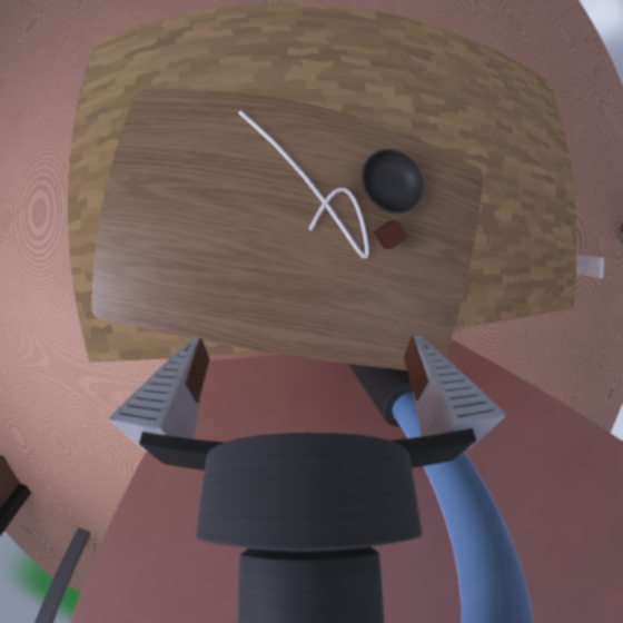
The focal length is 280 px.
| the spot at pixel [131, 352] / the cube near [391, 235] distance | 0.428 m |
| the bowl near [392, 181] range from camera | 0.370 m |
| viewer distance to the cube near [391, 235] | 0.361 m |
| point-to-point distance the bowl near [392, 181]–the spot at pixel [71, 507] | 2.707 m |
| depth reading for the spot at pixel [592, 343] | 1.480 m |
